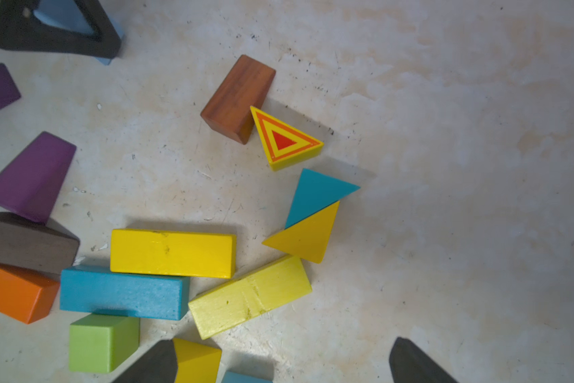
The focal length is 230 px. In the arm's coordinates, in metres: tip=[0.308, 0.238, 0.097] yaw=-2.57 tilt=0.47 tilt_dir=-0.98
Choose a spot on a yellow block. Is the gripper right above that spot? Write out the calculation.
Yellow block: at (272, 286)
Spot straight below the gripper: (288, 290)
Offset right in the picture ≈ -0.011 m
Offset up in the picture ≈ 0.003 m
Picture right, in the arm's axes = (cos(yaw), sin(yaw)) = (cos(-2.57), sin(-2.57)) = (-0.841, -0.541)
Picture up, in the arm's axes = (-sin(yaw), cos(yaw)) = (0.541, -0.841)
Move = offset right · picture right + offset up · picture up = -0.011 · (-0.841, -0.541) + 0.003 · (0.541, -0.841) = (0.011, 0.003) m
Goal = tip + move = (0.308, 0.238) + (0.011, 0.003) = (0.319, 0.241) m
Length of the move = √(0.011² + 0.003²) = 0.011 m
Lined up (within 0.02 m)? 0.011 < 0.02, so yes
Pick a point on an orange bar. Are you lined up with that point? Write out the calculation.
Orange bar: at (18, 294)
Spot straight below the gripper: (288, 290)
Offset right in the picture ≈ -0.201 m
Offset up in the picture ≈ -0.003 m
Picture right, in the arm's axes = (cos(yaw), sin(yaw)) = (cos(-2.57), sin(-2.57)) = (-0.841, -0.541)
Picture up, in the arm's axes = (-sin(yaw), cos(yaw)) = (0.541, -0.841)
Move = offset right · picture right + offset up · picture up = -0.201 · (-0.841, -0.541) + (-0.003) · (0.541, -0.841) = (0.167, 0.111) m
Goal = tip + move = (0.308, 0.238) + (0.167, 0.111) = (0.475, 0.349) m
Length of the move = √(0.167² + 0.111²) = 0.201 m
Lined up (within 0.02 m)? 0.201 ≥ 0.02, so no
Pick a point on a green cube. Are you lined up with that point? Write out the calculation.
Green cube: at (103, 336)
Spot straight below the gripper: (288, 290)
Offset right in the picture ≈ -0.124 m
Offset up in the picture ≈ -0.025 m
Picture right, in the arm's axes = (cos(yaw), sin(yaw)) = (cos(-2.57), sin(-2.57)) = (-0.841, -0.541)
Picture up, in the arm's axes = (-sin(yaw), cos(yaw)) = (0.541, -0.841)
Move = offset right · picture right + offset up · picture up = -0.124 · (-0.841, -0.541) + (-0.025) · (0.541, -0.841) = (0.091, 0.088) m
Goal = tip + move = (0.308, 0.238) + (0.091, 0.088) = (0.399, 0.326) m
Length of the move = √(0.091² + 0.088²) = 0.127 m
Lined up (within 0.02 m)? 0.127 ≥ 0.02, so no
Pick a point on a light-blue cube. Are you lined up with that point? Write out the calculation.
Light-blue cube: at (97, 290)
Spot straight below the gripper: (288, 290)
Offset right in the picture ≈ -0.142 m
Offset up in the picture ≈ 0.000 m
Picture right, in the arm's axes = (cos(yaw), sin(yaw)) = (cos(-2.57), sin(-2.57)) = (-0.841, -0.541)
Picture up, in the arm's axes = (-sin(yaw), cos(yaw)) = (0.541, -0.841)
Move = offset right · picture right + offset up · picture up = -0.142 · (-0.841, -0.541) + 0.000 · (0.541, -0.841) = (0.119, 0.077) m
Goal = tip + move = (0.308, 0.238) + (0.119, 0.077) = (0.427, 0.315) m
Length of the move = √(0.119² + 0.077²) = 0.142 m
Lined up (within 0.02 m)? 0.142 ≥ 0.02, so no
